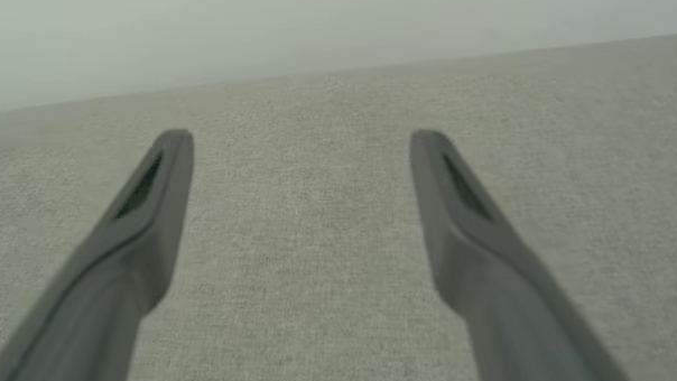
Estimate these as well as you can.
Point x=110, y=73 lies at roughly 688 mm from the camera.
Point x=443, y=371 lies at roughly 241 mm from the camera.
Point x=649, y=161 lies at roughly 320 mm from the camera.
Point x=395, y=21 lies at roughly 619 mm from the camera.
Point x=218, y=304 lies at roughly 282 mm from the camera.
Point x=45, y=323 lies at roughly 68 mm from the camera.
